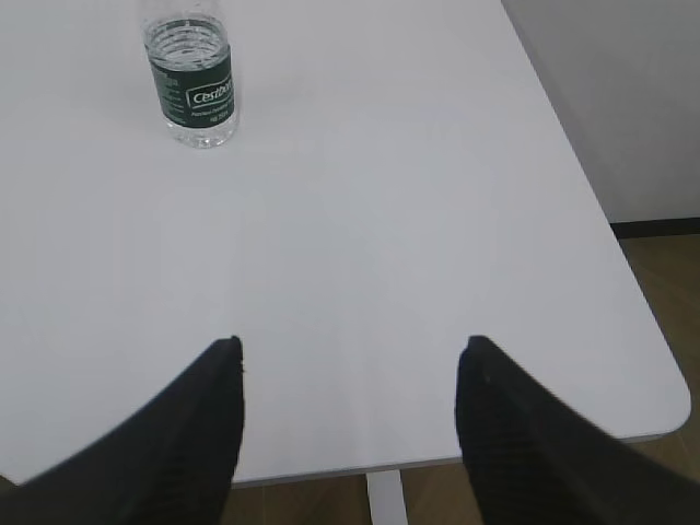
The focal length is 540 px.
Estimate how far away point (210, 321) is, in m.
0.352
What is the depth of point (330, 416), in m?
0.320
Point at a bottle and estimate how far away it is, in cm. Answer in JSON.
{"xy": [186, 38], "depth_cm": 37.1}
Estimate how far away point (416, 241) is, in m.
0.401
